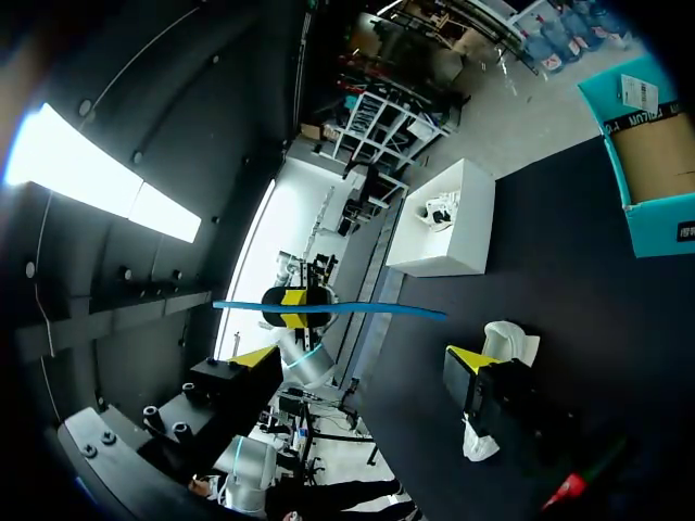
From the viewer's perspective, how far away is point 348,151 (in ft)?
15.471

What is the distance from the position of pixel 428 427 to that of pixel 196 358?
5424 mm

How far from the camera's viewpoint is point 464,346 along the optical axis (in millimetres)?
522

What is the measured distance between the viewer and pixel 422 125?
2.865 metres

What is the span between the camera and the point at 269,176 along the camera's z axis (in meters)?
4.411

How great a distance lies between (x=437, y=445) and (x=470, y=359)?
1.848 ft

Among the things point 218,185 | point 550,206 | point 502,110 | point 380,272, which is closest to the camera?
point 550,206

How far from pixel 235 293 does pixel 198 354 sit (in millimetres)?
1785

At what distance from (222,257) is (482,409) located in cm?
511.0

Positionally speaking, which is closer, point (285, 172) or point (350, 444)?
point (350, 444)

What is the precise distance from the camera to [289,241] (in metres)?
4.482

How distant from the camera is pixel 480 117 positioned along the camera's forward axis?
6.785 ft

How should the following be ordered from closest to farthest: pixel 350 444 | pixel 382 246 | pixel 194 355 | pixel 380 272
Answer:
pixel 380 272 → pixel 382 246 → pixel 350 444 → pixel 194 355

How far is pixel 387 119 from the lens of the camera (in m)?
3.575

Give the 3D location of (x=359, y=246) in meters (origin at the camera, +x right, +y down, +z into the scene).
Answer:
(-0.034, -0.182, 2.046)

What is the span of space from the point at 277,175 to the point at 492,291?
16.464 feet

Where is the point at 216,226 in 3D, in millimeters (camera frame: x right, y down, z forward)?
(-3138, -872, 4085)

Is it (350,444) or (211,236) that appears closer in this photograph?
(350,444)

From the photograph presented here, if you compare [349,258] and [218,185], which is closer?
[349,258]

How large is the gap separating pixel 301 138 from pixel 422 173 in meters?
3.088

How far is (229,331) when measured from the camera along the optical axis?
4.136 meters

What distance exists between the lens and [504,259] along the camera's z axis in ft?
1.613

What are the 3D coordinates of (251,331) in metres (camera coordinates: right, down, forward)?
(-2.339, 1.341, 4.208)
